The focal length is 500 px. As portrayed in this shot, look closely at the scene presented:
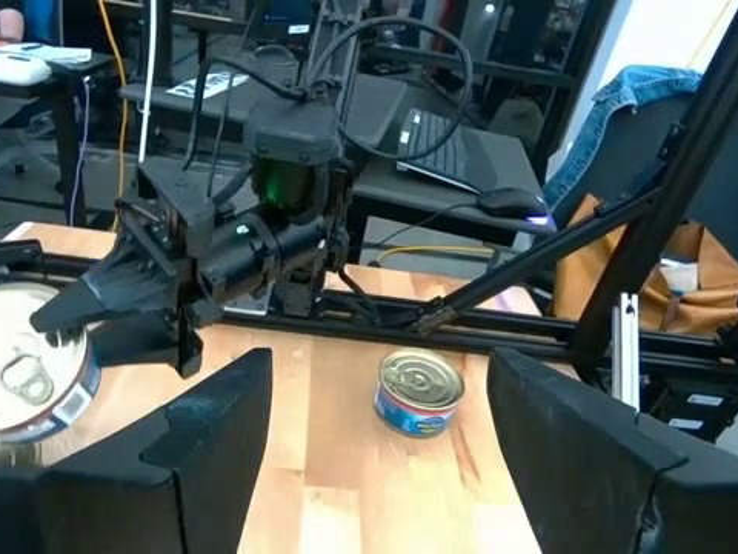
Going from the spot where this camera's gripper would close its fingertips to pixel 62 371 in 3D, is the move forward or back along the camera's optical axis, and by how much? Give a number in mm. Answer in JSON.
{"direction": "forward", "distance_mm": 162}

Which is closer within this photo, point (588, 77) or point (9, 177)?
point (9, 177)

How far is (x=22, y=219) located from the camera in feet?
6.942

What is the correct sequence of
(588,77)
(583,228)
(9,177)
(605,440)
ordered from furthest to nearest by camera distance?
(588,77), (9,177), (583,228), (605,440)

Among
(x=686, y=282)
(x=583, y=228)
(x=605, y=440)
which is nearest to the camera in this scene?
(x=605, y=440)

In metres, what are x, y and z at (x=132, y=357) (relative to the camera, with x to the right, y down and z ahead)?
(-0.157, 0.054, 0.322)

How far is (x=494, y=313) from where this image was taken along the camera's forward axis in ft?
2.177

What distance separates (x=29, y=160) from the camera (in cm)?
235.3

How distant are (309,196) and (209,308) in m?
0.103

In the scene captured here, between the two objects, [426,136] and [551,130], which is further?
[551,130]

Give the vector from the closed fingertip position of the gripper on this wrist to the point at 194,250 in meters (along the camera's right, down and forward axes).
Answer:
(-0.102, -0.035, 0.166)

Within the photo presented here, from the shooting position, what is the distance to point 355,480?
42.4cm

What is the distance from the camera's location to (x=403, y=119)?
3.641 ft

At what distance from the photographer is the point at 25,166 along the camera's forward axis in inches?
94.94

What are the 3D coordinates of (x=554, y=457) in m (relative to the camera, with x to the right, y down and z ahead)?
(0.030, 0.029, 0.082)

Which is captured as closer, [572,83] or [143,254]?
[143,254]

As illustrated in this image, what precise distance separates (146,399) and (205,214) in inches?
10.55

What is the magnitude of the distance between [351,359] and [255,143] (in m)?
0.308

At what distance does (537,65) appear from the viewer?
3354mm

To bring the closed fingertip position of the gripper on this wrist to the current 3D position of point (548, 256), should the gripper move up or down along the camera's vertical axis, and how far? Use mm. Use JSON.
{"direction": "up", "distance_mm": 43}

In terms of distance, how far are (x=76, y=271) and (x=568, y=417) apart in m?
0.626

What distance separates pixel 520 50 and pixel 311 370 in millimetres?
3403

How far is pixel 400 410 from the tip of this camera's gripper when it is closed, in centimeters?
37.3

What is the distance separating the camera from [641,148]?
114.5cm

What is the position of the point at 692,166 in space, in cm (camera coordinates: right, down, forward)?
(31.4, -10.7, 50.0)

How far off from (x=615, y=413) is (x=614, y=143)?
1.241 m

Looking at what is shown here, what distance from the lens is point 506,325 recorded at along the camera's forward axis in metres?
0.654
